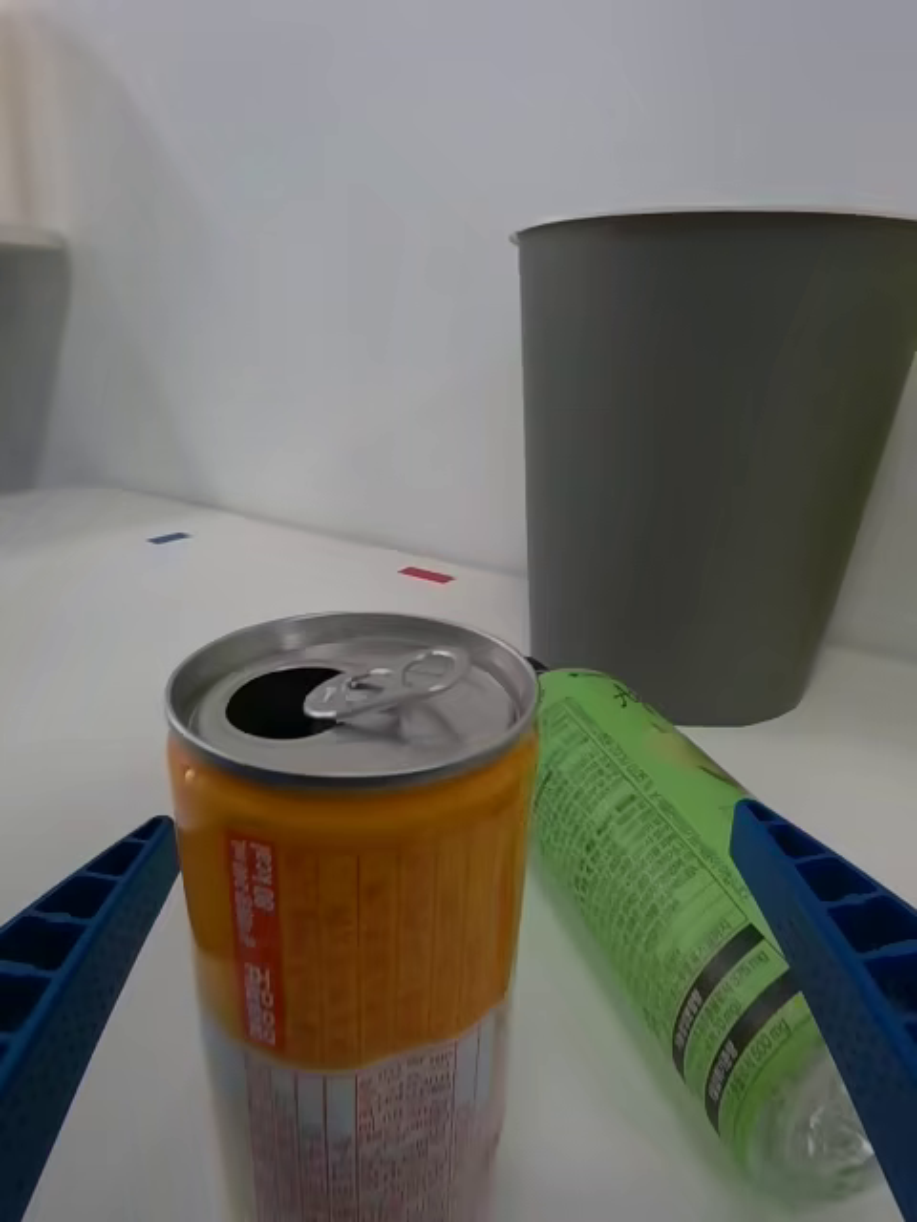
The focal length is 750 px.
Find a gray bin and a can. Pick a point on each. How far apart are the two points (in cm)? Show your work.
Gray bin: at (702, 447), depth ≈ 32.2 cm
Can: at (352, 846), depth ≈ 8.5 cm
Gap across the image ≈ 15.3 cm
Depth gap = 32.2 - 8.5 = 23.7 cm
Distance = √(gap across the image² + depth gap²) = √(15.3² + 23.7²) = 28.2 cm
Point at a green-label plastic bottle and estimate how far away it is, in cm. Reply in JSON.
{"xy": [635, 825], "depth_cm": 20.4}
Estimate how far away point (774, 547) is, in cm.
34.1
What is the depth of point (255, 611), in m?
0.508
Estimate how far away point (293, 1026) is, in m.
0.096
